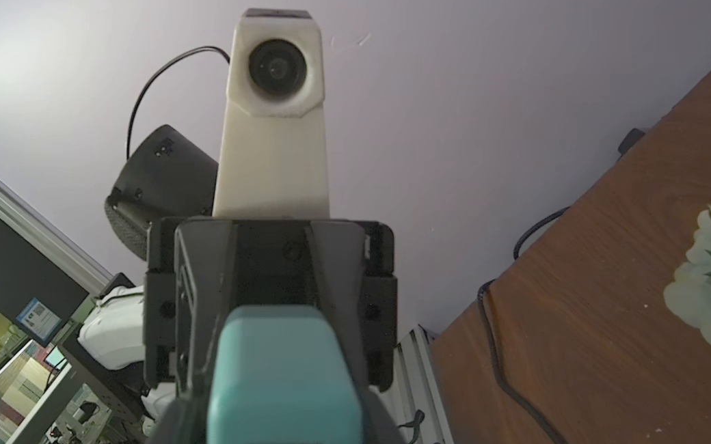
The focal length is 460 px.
Q: Quick sanity check: the spot at (251, 438) more than 0.1 m out from the camera? (Y/N)
A: N
Q: How far off is the spot at (593, 33) from whoever took this picture? Tell me briefly.
A: Close to 0.627 m.
Q: Which is nearest the camera out of the spot at (336, 384) and the spot at (658, 46)? Tell me briefly.
A: The spot at (336, 384), by the look of it.
Q: So how far away from us is the spot at (509, 307) in this picture? Tell me briefly.
A: 0.625 m or so.
Q: Distance of the spot at (371, 280) from the lens? Tell me briefly.
A: The camera is 0.203 m from the spot at (371, 280).
